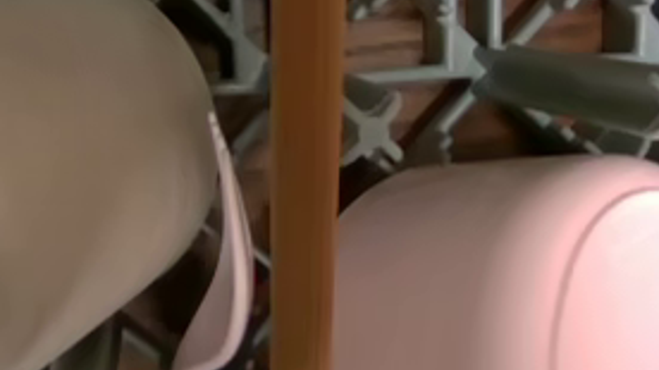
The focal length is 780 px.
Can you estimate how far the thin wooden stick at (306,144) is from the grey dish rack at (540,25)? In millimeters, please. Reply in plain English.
Straight line: 139 mm.
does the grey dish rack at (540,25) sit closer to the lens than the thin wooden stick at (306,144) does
no
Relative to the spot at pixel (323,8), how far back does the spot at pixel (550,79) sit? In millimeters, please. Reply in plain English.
By about 87 mm.
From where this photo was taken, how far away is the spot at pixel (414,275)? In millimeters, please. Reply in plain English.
Close to 130 mm.
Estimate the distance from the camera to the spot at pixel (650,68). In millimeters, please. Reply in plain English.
133 mm.
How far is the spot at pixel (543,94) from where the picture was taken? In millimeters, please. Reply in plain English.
The camera is 163 mm from the spot at pixel (543,94).
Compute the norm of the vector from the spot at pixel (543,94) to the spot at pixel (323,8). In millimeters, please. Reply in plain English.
Around 100 mm.
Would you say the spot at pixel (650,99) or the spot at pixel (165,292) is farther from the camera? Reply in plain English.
It would be the spot at pixel (165,292).
